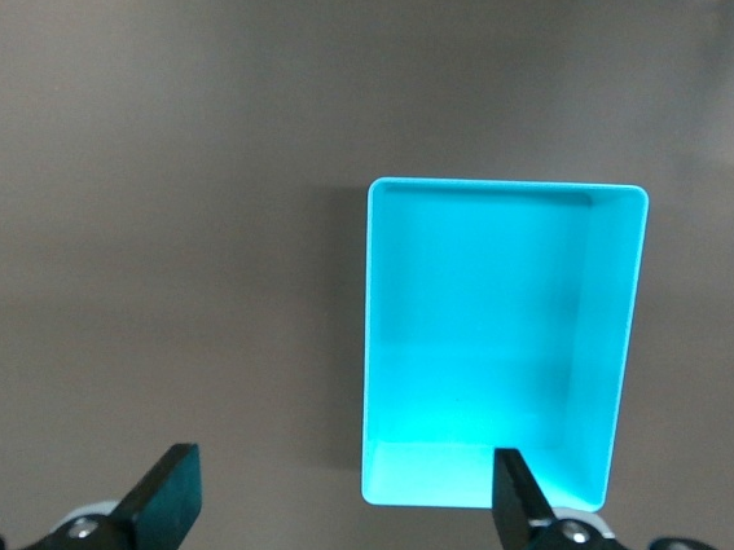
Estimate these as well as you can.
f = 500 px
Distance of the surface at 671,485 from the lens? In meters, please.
Roughly 0.577 m.
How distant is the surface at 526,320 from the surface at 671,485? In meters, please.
~0.272 m
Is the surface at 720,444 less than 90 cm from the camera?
Yes.
